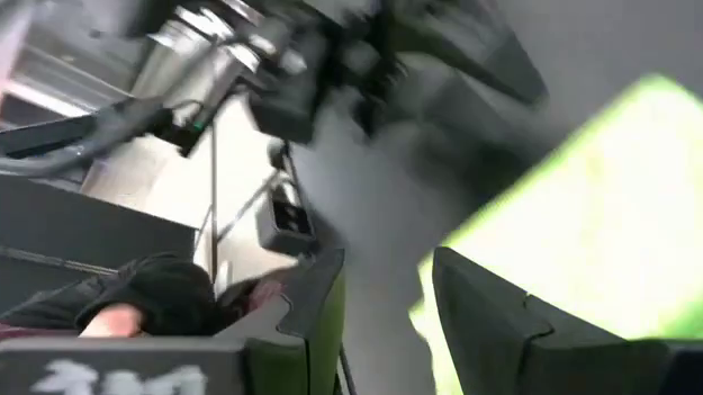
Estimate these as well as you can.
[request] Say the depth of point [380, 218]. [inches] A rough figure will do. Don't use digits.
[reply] twelve inches
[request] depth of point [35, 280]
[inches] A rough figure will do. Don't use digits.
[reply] eighty inches
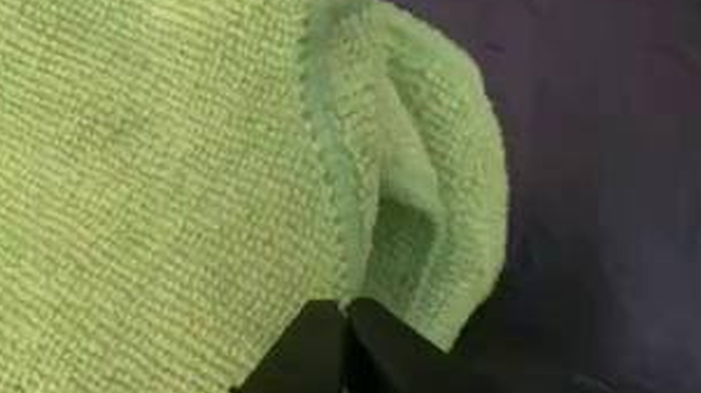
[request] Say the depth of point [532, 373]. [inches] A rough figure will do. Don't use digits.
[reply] six inches
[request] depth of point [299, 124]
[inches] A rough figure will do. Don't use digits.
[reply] five inches
